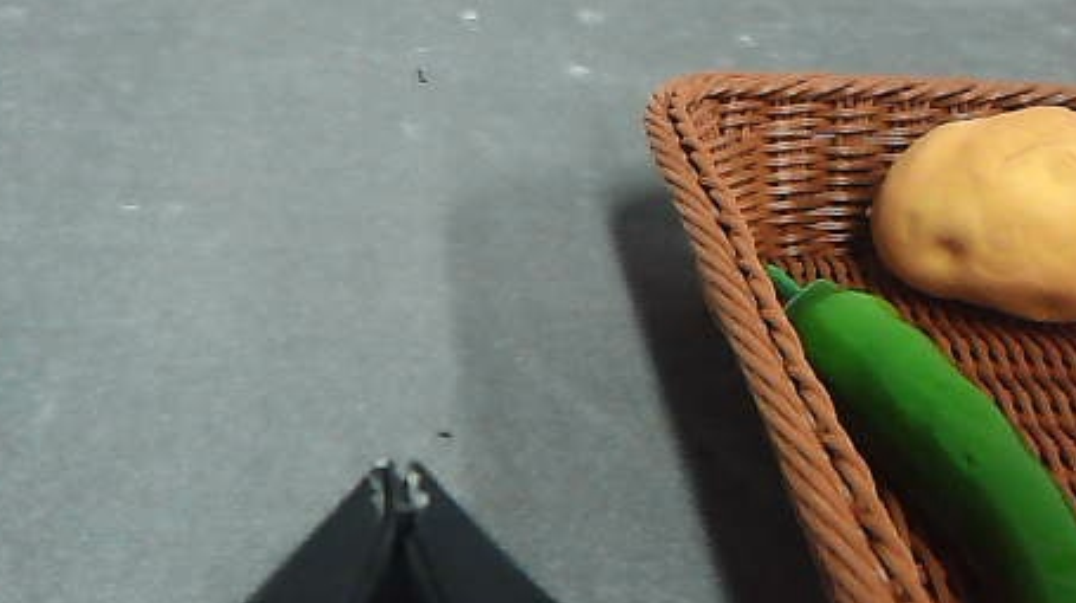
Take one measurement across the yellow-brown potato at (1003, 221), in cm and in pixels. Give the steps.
Physical size: about 5.9 cm
Edges: (1003, 114), (1003, 310)
Size in the image = 310 - 114 = 196 px
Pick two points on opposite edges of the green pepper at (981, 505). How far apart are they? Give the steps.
Physical size: about 2.7 cm
Edges: (938, 534), (1042, 465)
Size in the image = sqrt((1042 - 938)^2 + (534 - 465)^2) = 125 px
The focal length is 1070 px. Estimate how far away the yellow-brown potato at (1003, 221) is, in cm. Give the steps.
Depth = focal length * physical size / size in the image = 1070 * 5.9 / 196 = 32.2 cm
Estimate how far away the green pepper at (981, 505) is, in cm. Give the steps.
Depth = focal length * physical size / size in the image = 1070 * 2.7 / 125 = 23.1 cm
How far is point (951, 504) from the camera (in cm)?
24.9
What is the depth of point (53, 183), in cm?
40.9
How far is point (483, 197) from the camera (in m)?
0.41
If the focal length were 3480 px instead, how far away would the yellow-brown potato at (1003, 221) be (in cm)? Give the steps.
Depth = focal length * physical size / size in the image = 3480 * 5.9 / 196 = 104.8 cm
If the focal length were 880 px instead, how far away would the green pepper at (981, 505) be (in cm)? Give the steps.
Depth = focal length * physical size / size in the image = 880 * 2.7 / 125 = 19.0 cm
